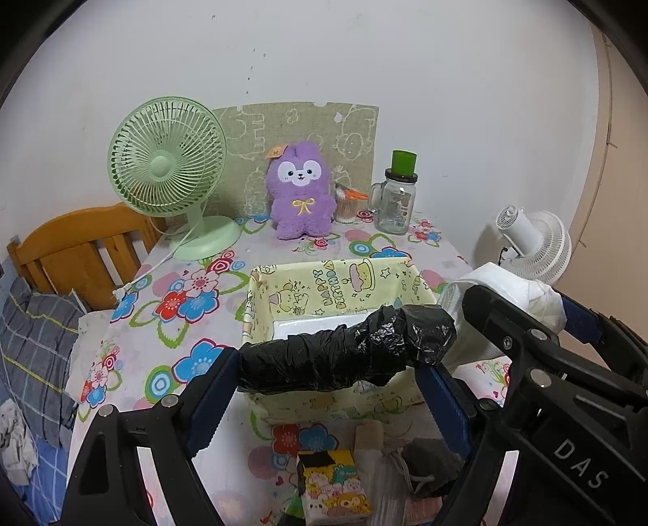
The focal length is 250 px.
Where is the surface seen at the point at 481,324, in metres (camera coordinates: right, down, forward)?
(0.067, 0.018, 0.092)

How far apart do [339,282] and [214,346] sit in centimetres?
18.9

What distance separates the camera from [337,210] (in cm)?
57.1

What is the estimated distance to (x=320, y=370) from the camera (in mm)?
99

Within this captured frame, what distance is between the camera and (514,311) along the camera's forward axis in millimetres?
76

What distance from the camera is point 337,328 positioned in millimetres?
107

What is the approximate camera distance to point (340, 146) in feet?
1.749

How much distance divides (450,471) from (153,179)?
1.689 ft

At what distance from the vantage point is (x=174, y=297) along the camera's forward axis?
1.231 feet

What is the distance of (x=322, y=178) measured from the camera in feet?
1.623

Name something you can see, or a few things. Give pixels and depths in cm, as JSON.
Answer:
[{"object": "tissue pack", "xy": [333, 491], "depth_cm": 14.8}, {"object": "table", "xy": [202, 291], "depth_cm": 38.8}, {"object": "yellow box", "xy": [335, 283], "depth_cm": 30.6}, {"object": "dark pouch", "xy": [431, 465], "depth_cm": 15.2}]

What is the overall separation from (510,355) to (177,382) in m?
0.332

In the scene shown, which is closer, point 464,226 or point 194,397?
point 194,397

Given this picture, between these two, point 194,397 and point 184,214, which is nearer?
point 194,397

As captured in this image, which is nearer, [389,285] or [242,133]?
[389,285]

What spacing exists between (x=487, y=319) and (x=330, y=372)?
0.070 meters

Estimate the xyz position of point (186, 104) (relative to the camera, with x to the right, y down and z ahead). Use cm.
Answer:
(-21.0, -26.7, 25.8)

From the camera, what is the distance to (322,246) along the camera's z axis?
50.2 cm
